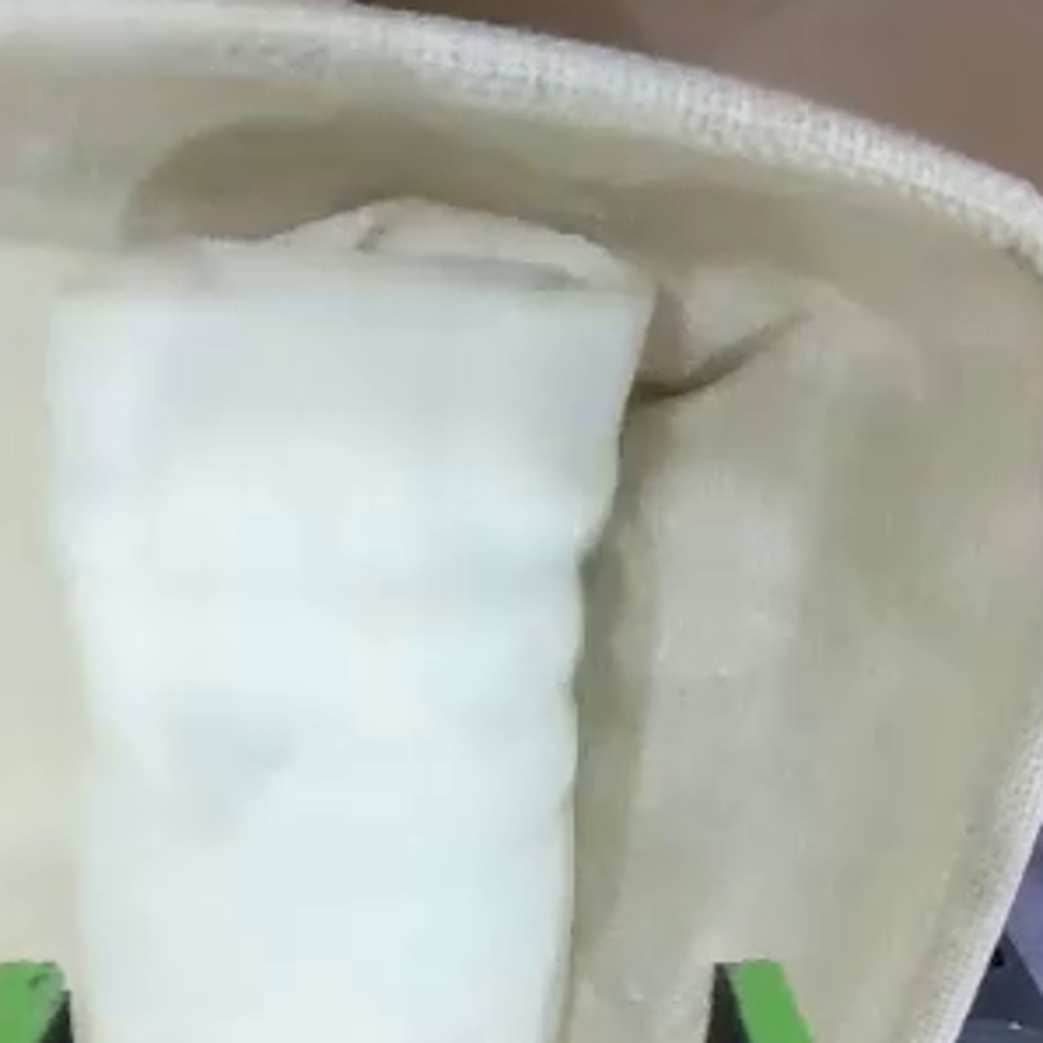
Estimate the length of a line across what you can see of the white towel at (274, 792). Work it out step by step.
Real size ≈ 7.4 cm
Edge pixels: (88, 769), (571, 830)
Size in pixels = √((571 - 88)² + (830 - 769)²) = 487 px
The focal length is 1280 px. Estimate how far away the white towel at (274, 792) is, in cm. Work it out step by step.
Depth = focal length × real size / size in pixels = 1280 × 7.4 / 487 = 19.4 cm
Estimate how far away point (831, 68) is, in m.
0.209
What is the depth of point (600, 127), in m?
0.106
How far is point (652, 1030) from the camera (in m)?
0.242
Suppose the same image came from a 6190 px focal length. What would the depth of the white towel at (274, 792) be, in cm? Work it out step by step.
Depth = focal length × real size / size in pixels = 6190 × 7.4 / 487 = 94.1 cm
